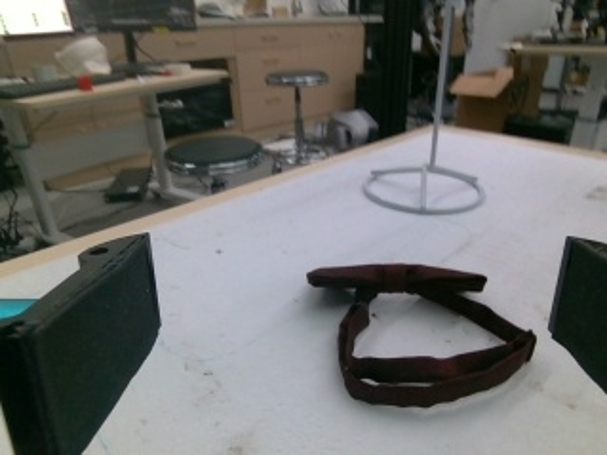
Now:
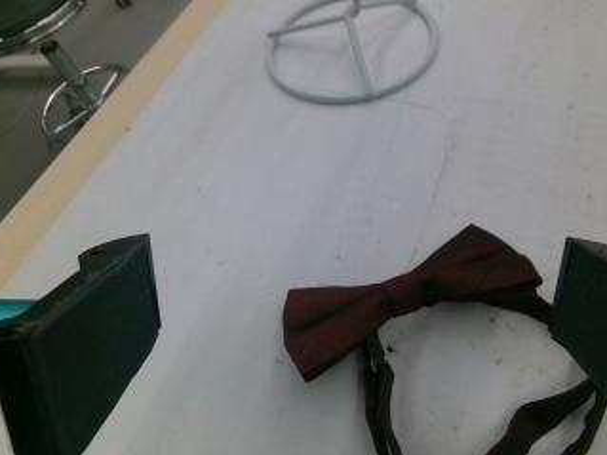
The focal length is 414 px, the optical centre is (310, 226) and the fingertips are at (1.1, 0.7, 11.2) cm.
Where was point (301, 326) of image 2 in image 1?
[318, 283]
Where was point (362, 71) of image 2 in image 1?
[422, 198]
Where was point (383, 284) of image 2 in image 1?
[382, 266]
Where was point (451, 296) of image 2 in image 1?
[423, 278]
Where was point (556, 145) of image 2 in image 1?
[542, 261]
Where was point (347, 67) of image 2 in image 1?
[414, 197]
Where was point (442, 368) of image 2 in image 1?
[405, 334]
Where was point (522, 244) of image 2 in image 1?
[493, 295]
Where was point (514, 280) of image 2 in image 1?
[467, 275]
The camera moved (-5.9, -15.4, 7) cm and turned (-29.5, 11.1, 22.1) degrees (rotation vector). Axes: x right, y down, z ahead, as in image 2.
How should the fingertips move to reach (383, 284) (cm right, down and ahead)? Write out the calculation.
In image 1: (382, 266)
Lens distortion: small
Corrected for the turn = (382, 266) rotated by (29.5, -11.1, -22.1) degrees = (271, 30)
Shift in y = 30 - 284 = -254 px
Pixels from centre = 30 - 226 = -196 px
Depth = (focal length * move down - pixels from centre * move ahead) / shift = (414 * (-15.4) - (-196) * 7) / (-254) = (-6375.6 - (-1372)) / (-254) = -5003.6 / (-254) = 19.7 cm
Right of the camera = (x - centre x) * depth / focal length = (383 - 310) * 19.7 / 414 = 3.5 cm
Down from the camera = (y - centre y) * depth / focal length = (284 - 226) * 19.7 / 414 = 2.8 cm
Offset = (right, down, depth) - fingertips = (3.5, 2.8, 19.7) - (1.1, 0.7, 11.2) = (2.4, 2.1, 8.5) cm
Between the fingers? no
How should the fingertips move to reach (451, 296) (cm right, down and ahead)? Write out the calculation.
In image 1: (423, 278)
Lens distortion: small
Corrected for the turn = (423, 278) rotated by (29.5, -11.1, -22.1) degrees = (315, 28)
Shift in y = 28 - 296 = -268 px
Pixels from centre = 28 - 226 = -198 px
Depth = (focal length * move down - pixels from centre * move ahead) / shift = (414 * (-15.4) - (-198) * 7) / (-268) = (-6375.6 - (-1386)) / (-268) = -4989.6 / (-268) = 18.6 cm
Right of the camera = (x - centre x) * depth / focal length = (451 - 310) * 18.6 / 414 = 6.3 cm
Down from the camera = (y - centre y) * depth / focal length = (296 - 226) * 18.6 / 414 = 3.1 cm
Offset = (right, down, depth) - fingertips = (6.3, 3.1, 18.6) - (1.1, 0.7, 11.2) = (5.2, 2.4, 7.4) cm
Between the fingers? no
